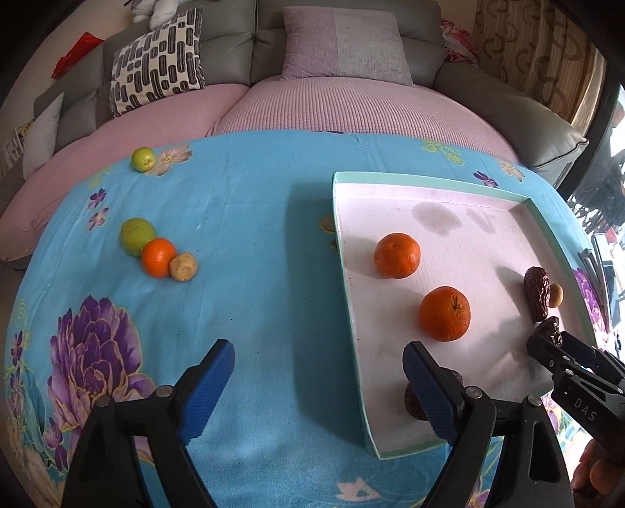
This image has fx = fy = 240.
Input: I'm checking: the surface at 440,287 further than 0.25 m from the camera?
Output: no
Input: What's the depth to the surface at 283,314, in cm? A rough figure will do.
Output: 17 cm
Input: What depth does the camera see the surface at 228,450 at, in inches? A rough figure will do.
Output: 5 in
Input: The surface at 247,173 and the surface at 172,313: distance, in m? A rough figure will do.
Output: 0.18 m
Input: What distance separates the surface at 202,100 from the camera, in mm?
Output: 477 mm
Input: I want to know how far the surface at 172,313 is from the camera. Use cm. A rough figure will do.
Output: 17 cm
